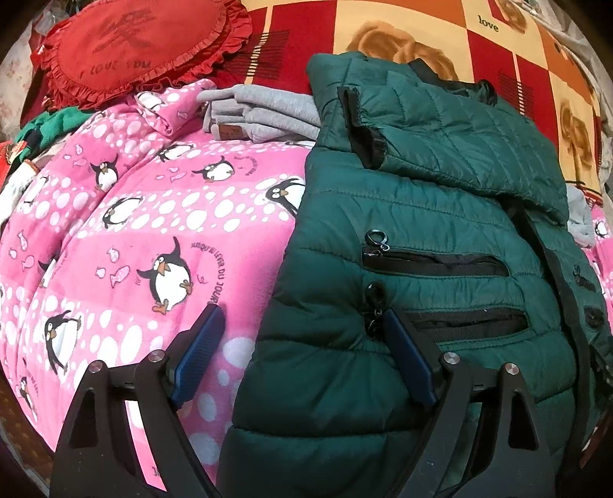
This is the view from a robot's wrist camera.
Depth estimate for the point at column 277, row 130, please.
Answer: 27.5 centimeters
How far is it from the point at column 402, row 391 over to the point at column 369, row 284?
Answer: 5.4 centimeters
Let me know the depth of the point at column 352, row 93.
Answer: 19.4 centimeters
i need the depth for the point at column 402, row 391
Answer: 7.7 centimeters
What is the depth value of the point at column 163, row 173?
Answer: 23.6 centimeters
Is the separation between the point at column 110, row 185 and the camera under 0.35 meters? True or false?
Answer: true
